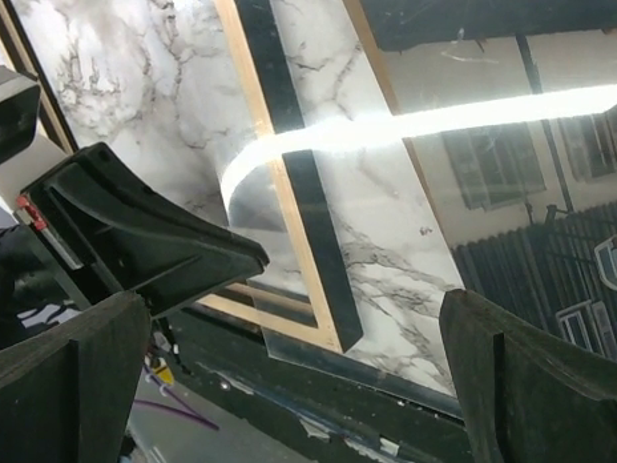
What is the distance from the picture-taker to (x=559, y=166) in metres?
0.18

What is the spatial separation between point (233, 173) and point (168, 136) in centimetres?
6.9

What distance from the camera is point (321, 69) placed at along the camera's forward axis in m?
0.24

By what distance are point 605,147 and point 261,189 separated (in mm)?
200

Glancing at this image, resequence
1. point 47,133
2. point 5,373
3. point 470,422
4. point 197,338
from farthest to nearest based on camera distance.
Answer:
point 197,338
point 47,133
point 470,422
point 5,373

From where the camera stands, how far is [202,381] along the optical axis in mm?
569

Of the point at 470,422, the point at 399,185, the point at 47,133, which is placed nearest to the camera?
the point at 470,422

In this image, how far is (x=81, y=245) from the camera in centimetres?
28.6

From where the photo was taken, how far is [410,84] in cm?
21.0

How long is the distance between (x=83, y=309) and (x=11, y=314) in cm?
6.8

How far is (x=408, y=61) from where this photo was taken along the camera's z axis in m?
0.20

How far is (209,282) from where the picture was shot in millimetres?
312

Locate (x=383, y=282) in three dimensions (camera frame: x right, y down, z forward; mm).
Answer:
(41, 28, 286)

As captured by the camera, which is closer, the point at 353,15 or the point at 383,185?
the point at 353,15

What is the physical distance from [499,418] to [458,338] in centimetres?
3.1

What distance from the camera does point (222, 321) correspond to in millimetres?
480

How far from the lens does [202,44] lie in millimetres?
295

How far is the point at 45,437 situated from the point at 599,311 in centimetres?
19.3

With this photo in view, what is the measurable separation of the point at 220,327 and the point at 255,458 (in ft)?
0.61

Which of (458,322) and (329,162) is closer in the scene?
(458,322)

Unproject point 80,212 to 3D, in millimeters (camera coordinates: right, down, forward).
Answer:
(-125, -11, 288)

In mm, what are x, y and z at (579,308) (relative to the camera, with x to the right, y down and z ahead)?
(108, 30, 205)

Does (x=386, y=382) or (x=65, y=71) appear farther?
(x=65, y=71)
